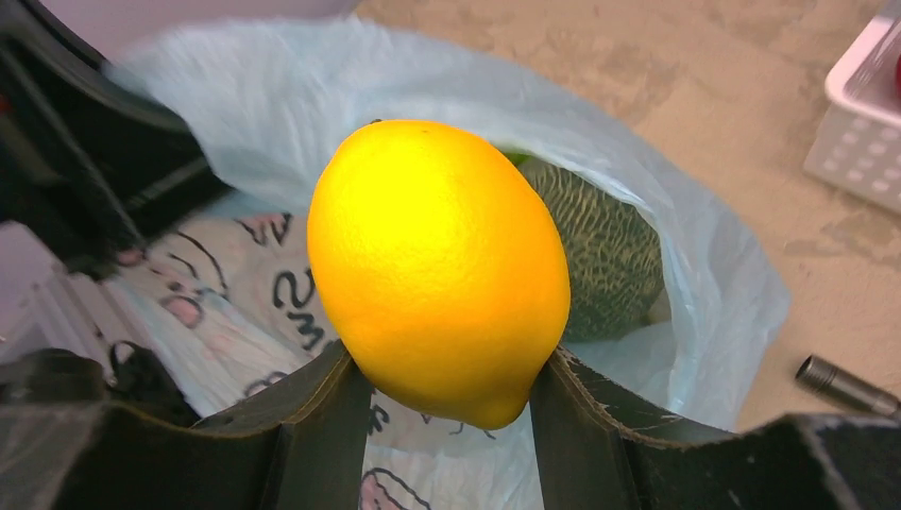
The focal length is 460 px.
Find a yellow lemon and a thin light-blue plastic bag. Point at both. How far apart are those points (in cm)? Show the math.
Yellow lemon: pixel (436, 247), depth ≈ 9.2 cm
Thin light-blue plastic bag: pixel (273, 84), depth ≈ 18.5 cm
Difference in the image plane ≈ 9.8 cm
Depth difference = 18.5 - 9.2 = 9.3 cm
Straight-line distance = sqrt(difference in the image plane^2 + depth difference^2) = sqrt(9.8^2 + 9.3^2) = 13.5 cm
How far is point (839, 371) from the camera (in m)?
0.265
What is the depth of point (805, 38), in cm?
37.1
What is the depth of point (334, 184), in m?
0.101
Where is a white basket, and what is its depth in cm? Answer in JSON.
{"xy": [855, 153], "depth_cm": 28.4}
